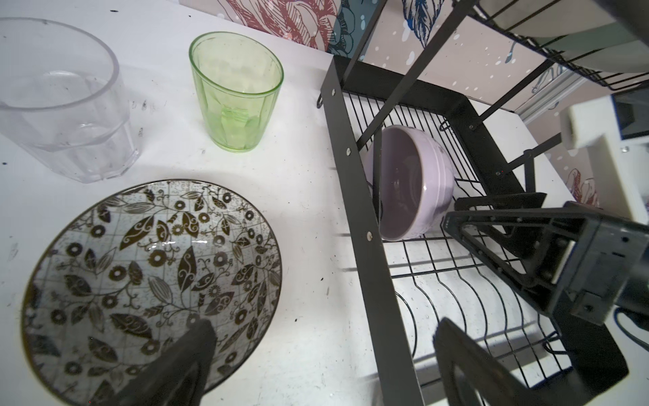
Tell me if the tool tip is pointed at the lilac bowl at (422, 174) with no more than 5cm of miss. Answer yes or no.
No
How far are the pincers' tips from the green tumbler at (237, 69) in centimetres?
26.4cm
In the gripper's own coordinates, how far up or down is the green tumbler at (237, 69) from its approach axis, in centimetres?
Up 9.3cm
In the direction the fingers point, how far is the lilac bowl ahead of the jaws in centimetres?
12.0cm
